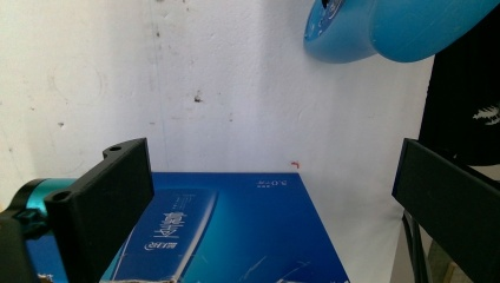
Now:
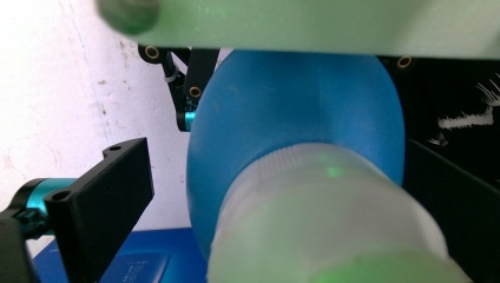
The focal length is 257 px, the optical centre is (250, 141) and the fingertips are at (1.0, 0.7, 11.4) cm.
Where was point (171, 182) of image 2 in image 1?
[219, 119]
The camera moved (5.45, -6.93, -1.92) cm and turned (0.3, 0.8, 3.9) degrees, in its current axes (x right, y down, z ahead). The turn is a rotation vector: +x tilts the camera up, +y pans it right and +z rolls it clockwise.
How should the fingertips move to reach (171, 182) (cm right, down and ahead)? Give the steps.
Match in image 1: (219, 119)
Lens distortion: small
Without the rotation = (219, 119) rotated by (-0.3, -0.8, -3.9) degrees = (214, 123)
Parallax in y = 123 - 182 = -59 px
Pixels from centre = 123 - 141 = -18 px
Depth = (focal length * move down - pixels from centre * move ahead) / parallax = (257 * (-6.93) - (-18) * (-1.92)) / (-59) = (-1781.01 - 34.56) / (-59) = -1815.57 / (-59) = 30.8 cm
Right of the camera = (x - centre x) * depth / focal length = (171 - 250) * 30.8 / 257 = -9.5 cm
Down from the camera = (y - centre y) * depth / focal length = (182 - 141) * 30.8 / 257 = 4.9 cm
From the fingertips = (right, down, depth) - fingertips = (-9.5, 4.9, 30.8) - (1.0, 0.7, 11.4) = (-10.5, 4.2, 19.4) cm
Between the fingers? no
